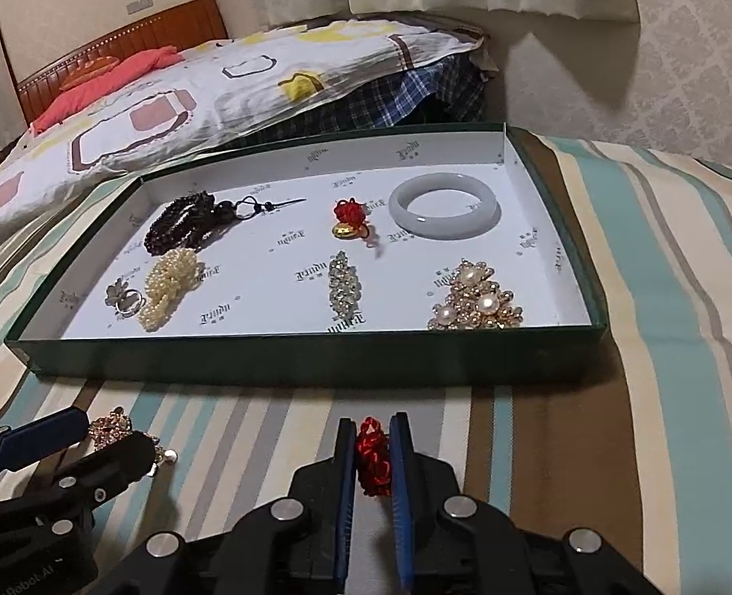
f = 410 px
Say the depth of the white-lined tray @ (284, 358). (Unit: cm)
15.3

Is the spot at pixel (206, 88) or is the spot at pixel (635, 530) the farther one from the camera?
spot at pixel (206, 88)

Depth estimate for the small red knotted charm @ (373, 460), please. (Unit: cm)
10.9

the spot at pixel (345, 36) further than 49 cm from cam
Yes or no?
Yes.

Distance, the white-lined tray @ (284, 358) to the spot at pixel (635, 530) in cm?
14.7

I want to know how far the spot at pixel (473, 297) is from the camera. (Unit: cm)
17.3

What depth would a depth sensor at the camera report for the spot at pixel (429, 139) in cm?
29.1

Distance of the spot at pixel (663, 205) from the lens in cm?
23.2

